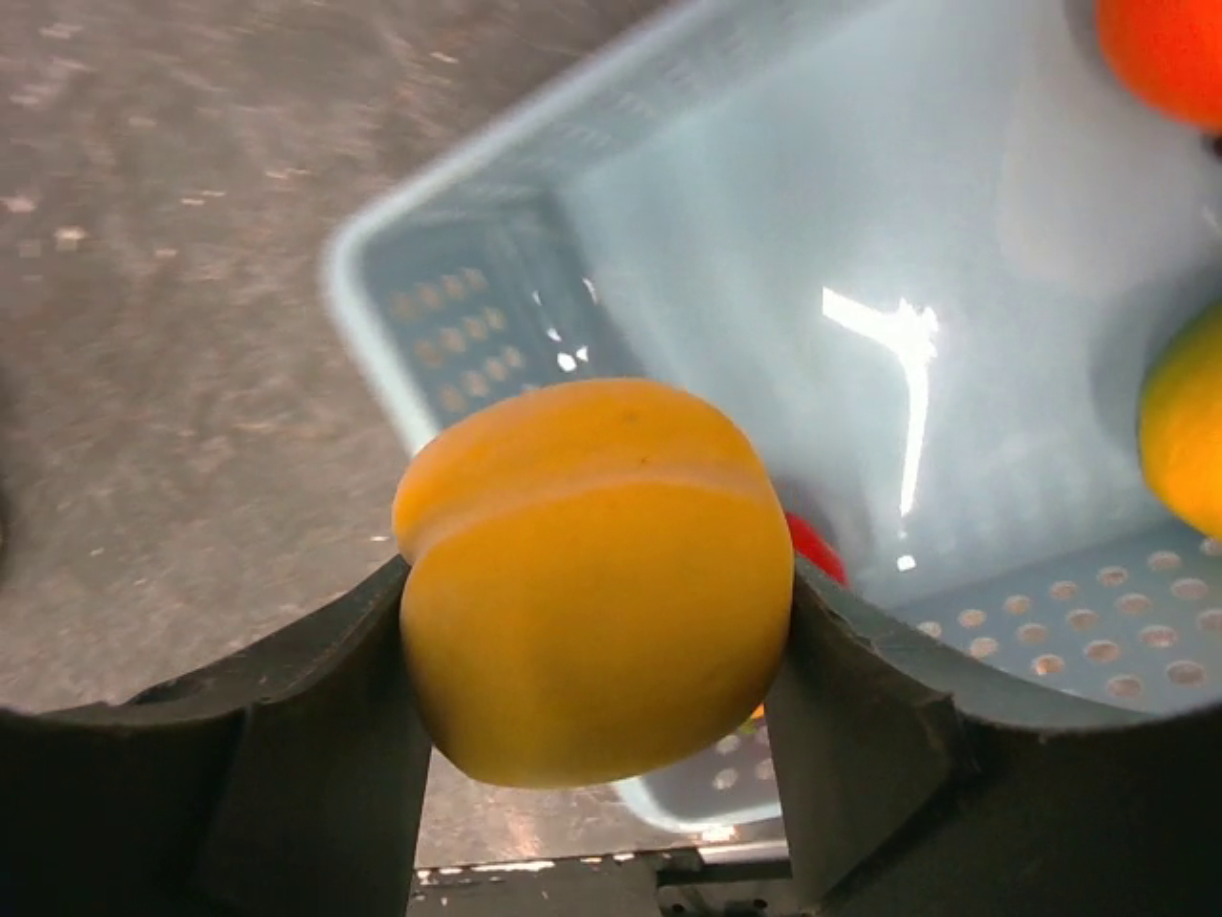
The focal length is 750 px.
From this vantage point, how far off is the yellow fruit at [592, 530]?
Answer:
99 millimeters
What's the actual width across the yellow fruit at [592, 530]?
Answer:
56 millimeters
